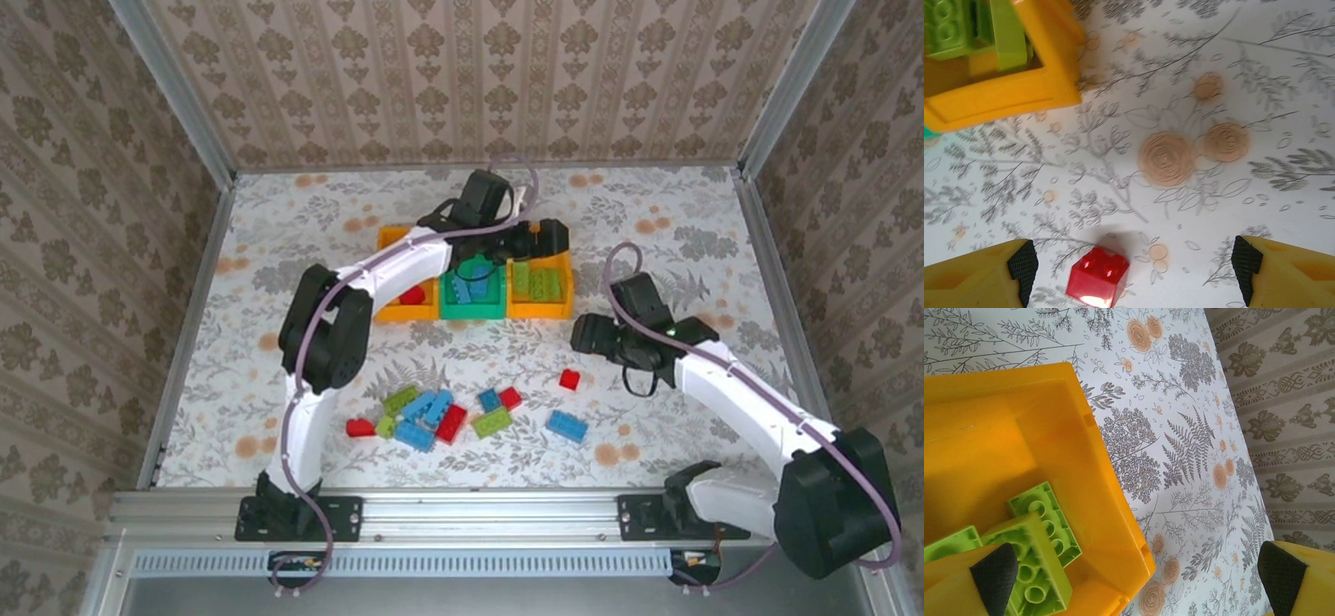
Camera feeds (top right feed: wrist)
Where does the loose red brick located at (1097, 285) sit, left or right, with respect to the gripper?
left
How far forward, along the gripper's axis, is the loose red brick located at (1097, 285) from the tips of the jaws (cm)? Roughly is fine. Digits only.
4
